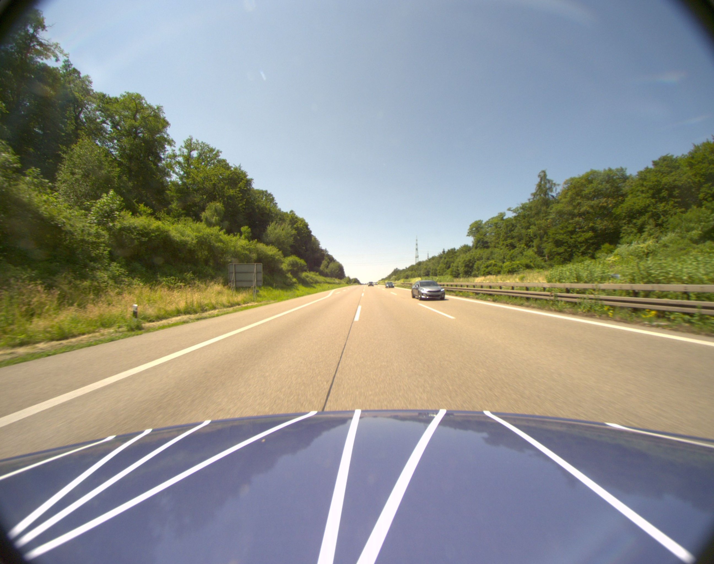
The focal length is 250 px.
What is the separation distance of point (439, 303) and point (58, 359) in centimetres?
1657

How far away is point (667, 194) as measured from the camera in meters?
47.6

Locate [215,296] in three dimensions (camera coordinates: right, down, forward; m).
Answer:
(-10.26, 0.84, 18.06)

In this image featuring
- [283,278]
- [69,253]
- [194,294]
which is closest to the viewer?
[69,253]

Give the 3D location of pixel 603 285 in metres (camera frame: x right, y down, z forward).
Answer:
(9.04, 0.01, 9.25)

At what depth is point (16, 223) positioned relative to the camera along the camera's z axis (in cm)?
1057

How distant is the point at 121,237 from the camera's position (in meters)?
17.0

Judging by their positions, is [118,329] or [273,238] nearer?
[118,329]

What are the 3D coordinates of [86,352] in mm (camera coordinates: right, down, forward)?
(-7412, 1855, 6835)

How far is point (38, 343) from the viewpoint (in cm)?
746

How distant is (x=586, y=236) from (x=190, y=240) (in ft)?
269

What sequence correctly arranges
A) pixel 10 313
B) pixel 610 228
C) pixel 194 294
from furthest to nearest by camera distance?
1. pixel 610 228
2. pixel 194 294
3. pixel 10 313

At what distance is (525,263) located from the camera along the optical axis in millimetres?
62403

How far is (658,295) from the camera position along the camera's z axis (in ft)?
23.6

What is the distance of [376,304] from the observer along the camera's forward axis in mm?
17545

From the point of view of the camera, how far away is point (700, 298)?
6.48m

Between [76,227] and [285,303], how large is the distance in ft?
42.0

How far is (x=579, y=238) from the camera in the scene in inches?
2773

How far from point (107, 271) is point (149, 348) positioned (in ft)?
39.4

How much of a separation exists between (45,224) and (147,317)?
262 inches

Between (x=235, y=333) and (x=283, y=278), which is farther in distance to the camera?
(x=283, y=278)

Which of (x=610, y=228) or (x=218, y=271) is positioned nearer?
(x=218, y=271)

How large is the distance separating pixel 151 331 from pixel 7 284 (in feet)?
17.9
